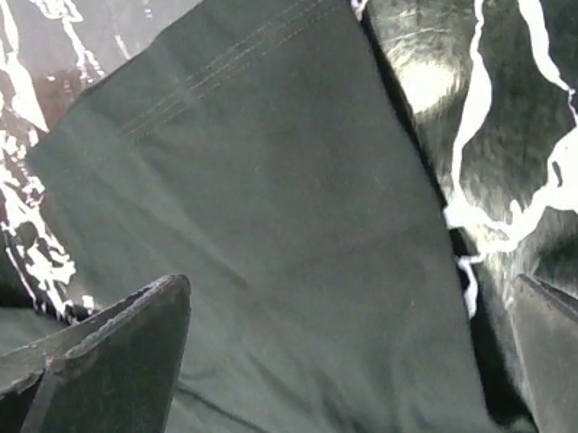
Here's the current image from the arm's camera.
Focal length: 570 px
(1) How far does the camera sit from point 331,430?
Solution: 22.5 cm
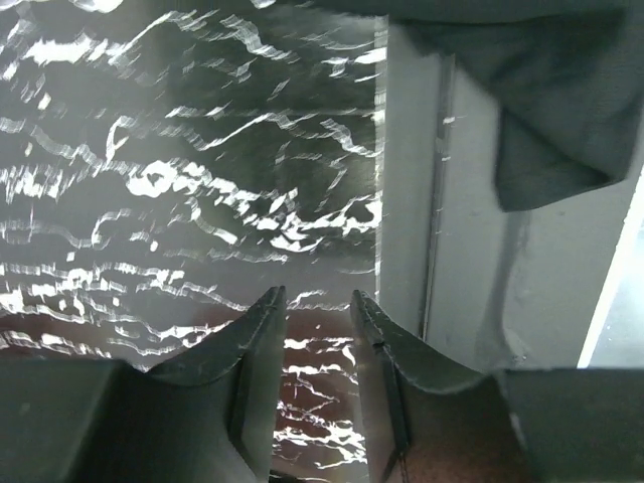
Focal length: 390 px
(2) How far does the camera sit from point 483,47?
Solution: 21.2 cm
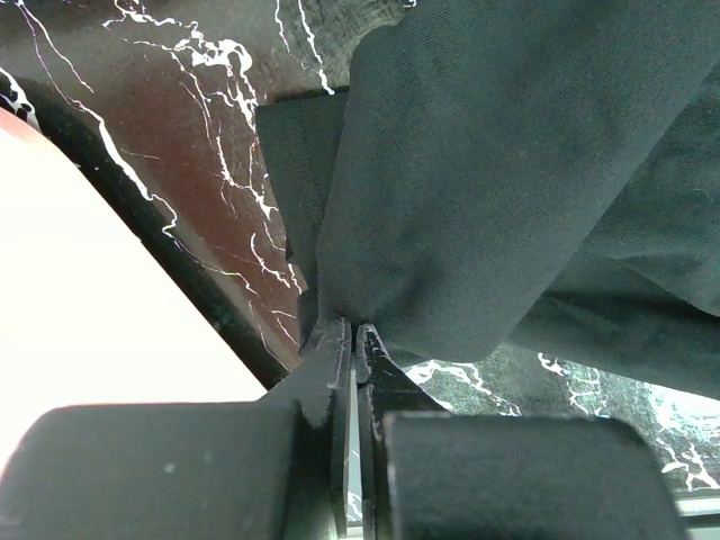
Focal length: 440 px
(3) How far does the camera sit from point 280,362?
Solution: 31.5 cm
